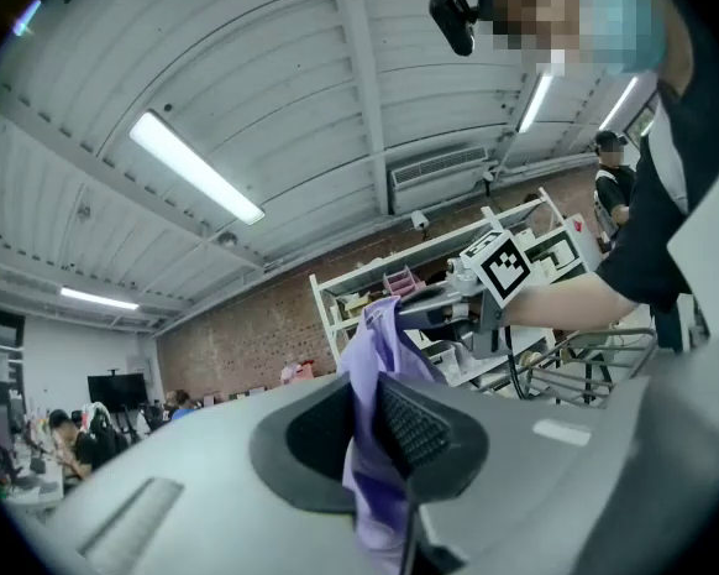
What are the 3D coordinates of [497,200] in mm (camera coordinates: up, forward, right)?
(1324, 2324, 2130)

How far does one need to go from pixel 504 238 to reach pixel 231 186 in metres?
1.556

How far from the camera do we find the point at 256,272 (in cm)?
265.3

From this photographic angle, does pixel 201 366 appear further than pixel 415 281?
Yes

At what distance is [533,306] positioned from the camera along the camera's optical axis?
19.6cm

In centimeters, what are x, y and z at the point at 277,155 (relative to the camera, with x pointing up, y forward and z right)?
(115.4, 134.2, -72.3)

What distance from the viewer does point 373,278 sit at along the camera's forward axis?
2187 mm

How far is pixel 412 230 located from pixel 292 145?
1808mm

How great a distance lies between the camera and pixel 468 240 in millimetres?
2142

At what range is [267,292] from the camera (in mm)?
2655

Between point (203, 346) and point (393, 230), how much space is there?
3.745m

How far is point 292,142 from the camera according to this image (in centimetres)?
128.3

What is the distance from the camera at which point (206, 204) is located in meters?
1.471

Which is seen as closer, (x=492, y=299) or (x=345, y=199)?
(x=492, y=299)

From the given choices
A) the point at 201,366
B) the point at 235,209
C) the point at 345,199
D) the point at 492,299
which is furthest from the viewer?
the point at 201,366

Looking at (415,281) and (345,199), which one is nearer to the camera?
(415,281)

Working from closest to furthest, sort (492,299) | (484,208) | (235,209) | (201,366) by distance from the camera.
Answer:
(492,299), (235,209), (484,208), (201,366)

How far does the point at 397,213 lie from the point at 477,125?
1508mm

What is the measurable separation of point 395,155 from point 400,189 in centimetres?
39.3

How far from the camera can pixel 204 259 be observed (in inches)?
86.50

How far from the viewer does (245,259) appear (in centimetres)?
228.9

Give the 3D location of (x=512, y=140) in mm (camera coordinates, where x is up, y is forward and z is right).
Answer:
(1934, 1632, 2026)

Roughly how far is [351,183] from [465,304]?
2198 mm
